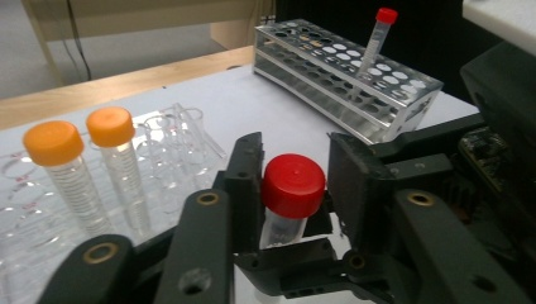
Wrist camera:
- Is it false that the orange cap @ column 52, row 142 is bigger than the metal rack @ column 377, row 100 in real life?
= yes
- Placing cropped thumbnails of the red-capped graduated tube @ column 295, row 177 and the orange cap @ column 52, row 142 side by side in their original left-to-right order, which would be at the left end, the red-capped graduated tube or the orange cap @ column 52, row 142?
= the orange cap
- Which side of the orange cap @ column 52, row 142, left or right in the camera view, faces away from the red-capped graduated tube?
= left
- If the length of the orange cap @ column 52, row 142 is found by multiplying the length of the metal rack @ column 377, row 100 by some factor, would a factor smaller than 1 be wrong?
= no
